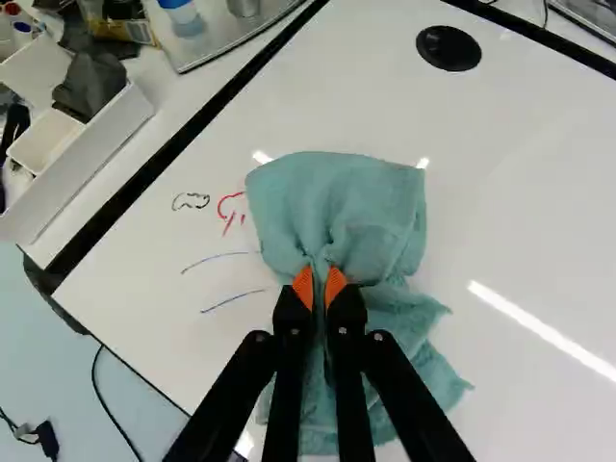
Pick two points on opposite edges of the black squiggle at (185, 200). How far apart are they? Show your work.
Physical size ≈ 4.0 cm
Opposite edges: (171, 202), (210, 199)
Size in pixels = √((210 − 171)² + (202 − 199)²) = 39 px
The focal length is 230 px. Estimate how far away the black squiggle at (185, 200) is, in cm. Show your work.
Depth = focal length × physical size ÷ size in pixels = 230 × 4.0 ÷ 39 = 23.6 cm
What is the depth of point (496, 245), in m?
0.224
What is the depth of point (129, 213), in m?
0.229
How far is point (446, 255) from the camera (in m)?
0.221
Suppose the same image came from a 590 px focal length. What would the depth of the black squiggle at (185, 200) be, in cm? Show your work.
Depth = focal length × physical size ÷ size in pixels = 590 × 4.0 ÷ 39 = 60.5 cm
